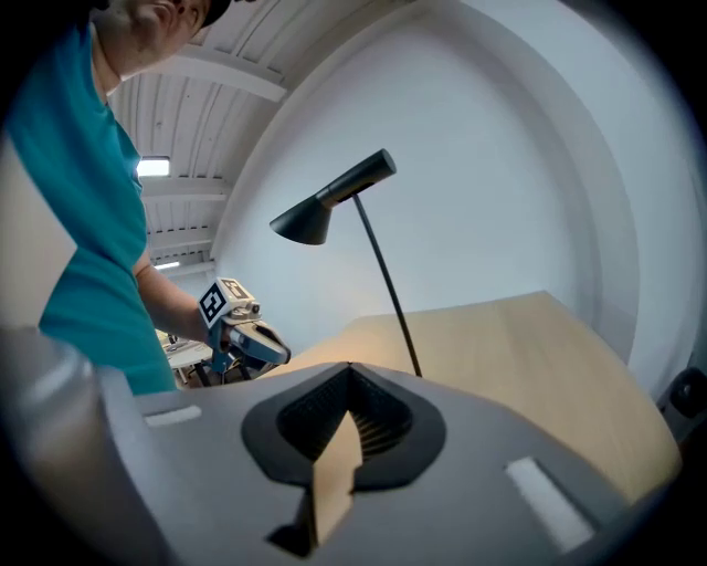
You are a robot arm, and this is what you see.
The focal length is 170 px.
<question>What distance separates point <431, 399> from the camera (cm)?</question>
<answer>About 5.9 cm.</answer>
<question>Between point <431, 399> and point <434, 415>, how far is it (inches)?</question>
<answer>It's about 0.4 in.</answer>
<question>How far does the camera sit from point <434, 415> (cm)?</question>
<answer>About 4.9 cm from the camera.</answer>
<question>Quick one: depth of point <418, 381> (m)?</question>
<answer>Estimated at 0.076 m.</answer>
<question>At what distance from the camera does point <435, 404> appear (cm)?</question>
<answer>Point <435, 404> sits about 5.6 cm away.</answer>
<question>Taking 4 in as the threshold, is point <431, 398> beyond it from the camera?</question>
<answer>No</answer>
